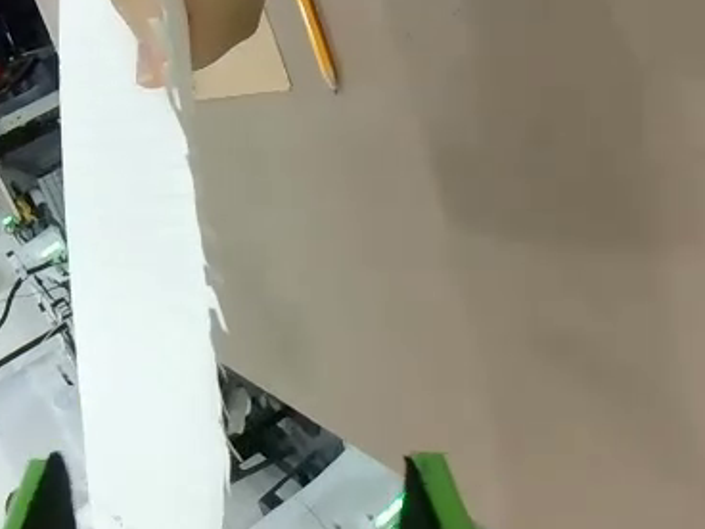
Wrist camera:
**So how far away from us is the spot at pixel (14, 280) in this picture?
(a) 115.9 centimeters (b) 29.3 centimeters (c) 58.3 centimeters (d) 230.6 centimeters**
(d)

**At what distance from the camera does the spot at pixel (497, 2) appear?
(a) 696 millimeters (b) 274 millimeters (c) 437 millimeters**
(b)

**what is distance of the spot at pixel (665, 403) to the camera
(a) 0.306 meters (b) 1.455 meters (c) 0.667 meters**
(a)

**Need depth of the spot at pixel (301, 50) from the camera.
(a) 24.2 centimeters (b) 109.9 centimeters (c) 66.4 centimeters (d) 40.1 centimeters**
(d)

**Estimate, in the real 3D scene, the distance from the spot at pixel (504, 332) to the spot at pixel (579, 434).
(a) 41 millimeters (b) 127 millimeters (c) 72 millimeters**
(c)

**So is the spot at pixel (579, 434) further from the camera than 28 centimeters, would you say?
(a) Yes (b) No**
(a)

